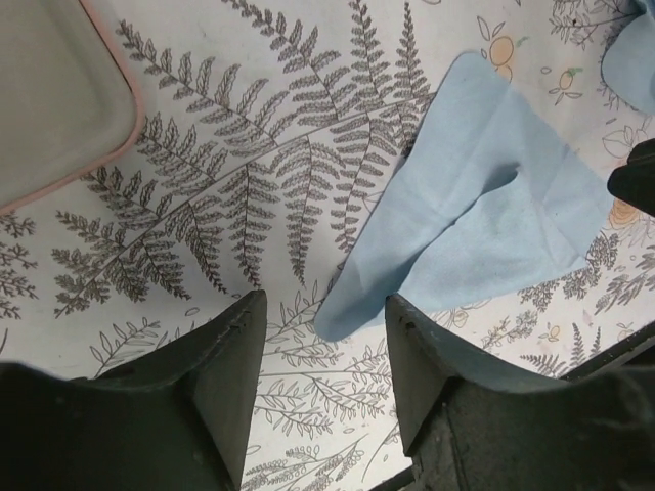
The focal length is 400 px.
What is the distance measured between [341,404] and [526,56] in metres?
0.175

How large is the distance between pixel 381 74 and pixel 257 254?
81mm

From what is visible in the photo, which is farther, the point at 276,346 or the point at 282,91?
the point at 276,346

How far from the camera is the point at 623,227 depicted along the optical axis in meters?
0.235

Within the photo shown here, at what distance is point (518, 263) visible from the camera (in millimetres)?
205

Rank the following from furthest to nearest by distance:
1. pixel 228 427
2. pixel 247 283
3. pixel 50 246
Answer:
1. pixel 247 283
2. pixel 50 246
3. pixel 228 427

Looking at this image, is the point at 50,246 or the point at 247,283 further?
the point at 247,283

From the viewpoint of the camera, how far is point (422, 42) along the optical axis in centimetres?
15.0

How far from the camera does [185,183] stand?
0.428 ft

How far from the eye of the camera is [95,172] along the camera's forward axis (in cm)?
11.9

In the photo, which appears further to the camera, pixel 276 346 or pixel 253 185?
pixel 276 346

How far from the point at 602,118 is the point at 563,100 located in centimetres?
3.2

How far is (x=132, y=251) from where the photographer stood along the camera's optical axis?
0.425ft

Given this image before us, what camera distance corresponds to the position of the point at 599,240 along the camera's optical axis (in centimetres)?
22.9

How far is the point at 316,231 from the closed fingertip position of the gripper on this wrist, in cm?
2.7

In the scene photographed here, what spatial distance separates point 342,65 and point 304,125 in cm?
2.5

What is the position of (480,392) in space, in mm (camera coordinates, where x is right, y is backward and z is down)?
(21, -56, 20)

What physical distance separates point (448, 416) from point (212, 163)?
104 millimetres

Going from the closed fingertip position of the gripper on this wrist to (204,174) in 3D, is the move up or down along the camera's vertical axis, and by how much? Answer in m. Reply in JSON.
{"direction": "up", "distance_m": 0.044}

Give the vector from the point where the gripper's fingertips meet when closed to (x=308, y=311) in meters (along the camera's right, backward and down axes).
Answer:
(-0.006, -0.014, 0.006)

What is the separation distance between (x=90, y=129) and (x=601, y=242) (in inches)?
10.14

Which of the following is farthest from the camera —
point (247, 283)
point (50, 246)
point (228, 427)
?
point (247, 283)

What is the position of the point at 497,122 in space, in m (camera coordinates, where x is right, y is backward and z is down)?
(0.075, -0.175, -0.056)

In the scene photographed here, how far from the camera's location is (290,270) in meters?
0.154

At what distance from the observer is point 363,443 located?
0.647ft

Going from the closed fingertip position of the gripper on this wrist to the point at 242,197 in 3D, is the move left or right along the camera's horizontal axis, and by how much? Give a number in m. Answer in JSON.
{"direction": "left", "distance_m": 0.028}

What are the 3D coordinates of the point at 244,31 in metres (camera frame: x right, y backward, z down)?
(-0.027, -0.125, -0.069)
